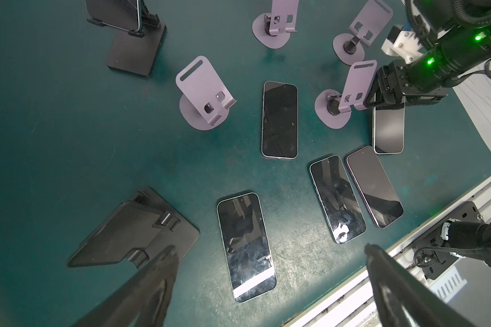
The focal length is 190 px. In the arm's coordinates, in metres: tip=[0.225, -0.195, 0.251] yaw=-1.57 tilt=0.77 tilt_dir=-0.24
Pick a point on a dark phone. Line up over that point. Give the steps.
Dark phone: pixel (329, 175)
Going straight down, the gripper lands at: (236, 223)
Gap right in the picture ~ 0.174 m
Gap up in the picture ~ 0.078 m
Picture right, in the arm's axes = (cos(yaw), sin(yaw)) = (cos(-1.57), sin(-1.57)) = (0.001, -1.000)
Picture up, in the arm's axes = (-sin(yaw), cos(yaw)) = (1.000, 0.001)
Move = gap right * picture right + gap up * picture up = 0.174 * (0.001, -1.000) + 0.078 * (1.000, 0.001) = (0.078, -0.174) m
Goal = tip + move = (0.225, -0.195) + (0.078, -0.174) = (0.303, -0.369) m
Length of the move = sqrt(0.078**2 + (-0.174)**2) = 0.191 m
Lined up before moving (within 0.02 m)? 0.191 >= 0.02, so no
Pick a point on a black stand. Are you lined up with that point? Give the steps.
Black stand: pixel (132, 54)
Going straight down, the gripper lands at: (236, 223)
Gap right in the picture ~ -0.197 m
Gap up in the picture ~ 0.269 m
Picture right, in the arm's axes = (cos(yaw), sin(yaw)) = (cos(-1.57), sin(-1.57)) = (0.001, -1.000)
Picture up, in the arm's axes = (-sin(yaw), cos(yaw)) = (1.000, 0.001)
Move = gap right * picture right + gap up * picture up = -0.197 * (0.001, -1.000) + 0.269 * (1.000, 0.001) = (0.269, 0.197) m
Goal = tip + move = (0.225, -0.195) + (0.269, 0.197) = (0.494, 0.002) m
Length of the move = sqrt(0.269**2 + 0.197**2) = 0.333 m
Lined up (within 0.02 m)? 0.333 >= 0.02, so no
